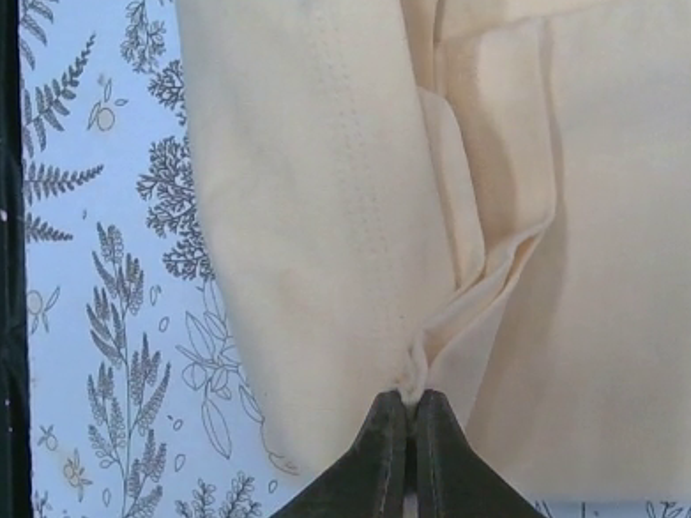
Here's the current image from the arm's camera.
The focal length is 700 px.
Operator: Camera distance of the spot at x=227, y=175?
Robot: 0.180 m
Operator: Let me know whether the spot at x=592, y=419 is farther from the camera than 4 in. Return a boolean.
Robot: true
